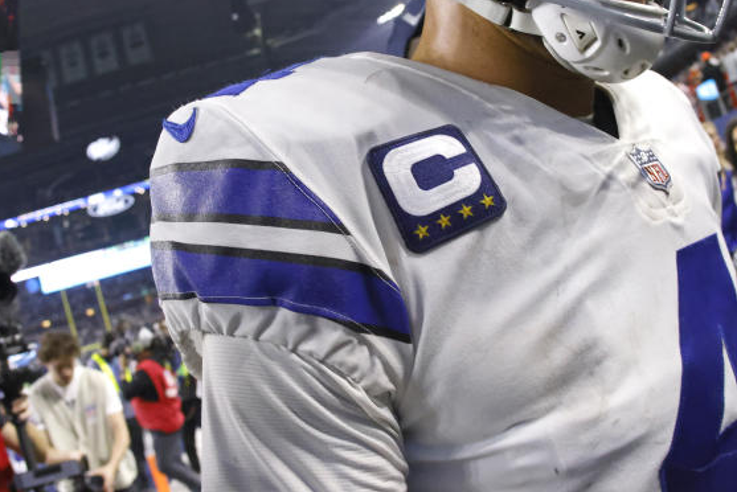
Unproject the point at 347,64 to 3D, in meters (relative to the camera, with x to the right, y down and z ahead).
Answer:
(-0.03, -0.22, 1.08)

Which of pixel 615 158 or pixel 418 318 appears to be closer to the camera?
pixel 418 318

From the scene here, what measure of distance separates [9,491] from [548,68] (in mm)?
3285

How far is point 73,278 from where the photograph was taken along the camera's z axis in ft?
102

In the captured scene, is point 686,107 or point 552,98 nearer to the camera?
point 552,98

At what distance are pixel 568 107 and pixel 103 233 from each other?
107 feet

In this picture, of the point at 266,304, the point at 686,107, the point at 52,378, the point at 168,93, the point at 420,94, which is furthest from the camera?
the point at 168,93

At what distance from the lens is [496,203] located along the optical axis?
976 mm

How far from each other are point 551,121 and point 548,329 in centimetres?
28

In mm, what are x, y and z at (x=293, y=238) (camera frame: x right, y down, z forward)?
(-73, -8, 862)

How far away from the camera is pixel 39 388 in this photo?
570 cm

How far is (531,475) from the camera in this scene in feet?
3.10

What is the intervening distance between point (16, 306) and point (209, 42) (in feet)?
80.9

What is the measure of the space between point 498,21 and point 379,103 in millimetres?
208

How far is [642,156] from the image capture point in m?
1.16

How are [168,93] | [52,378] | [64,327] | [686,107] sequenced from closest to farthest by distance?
[686,107] → [52,378] → [168,93] → [64,327]

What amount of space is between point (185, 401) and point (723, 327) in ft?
26.1

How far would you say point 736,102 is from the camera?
15.2m

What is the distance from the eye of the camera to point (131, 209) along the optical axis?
3210 centimetres

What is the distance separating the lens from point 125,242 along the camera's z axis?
31772mm

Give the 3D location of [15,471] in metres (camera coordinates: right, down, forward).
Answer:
(-1.47, 0.93, 3.74)

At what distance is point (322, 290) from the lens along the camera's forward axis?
85 cm
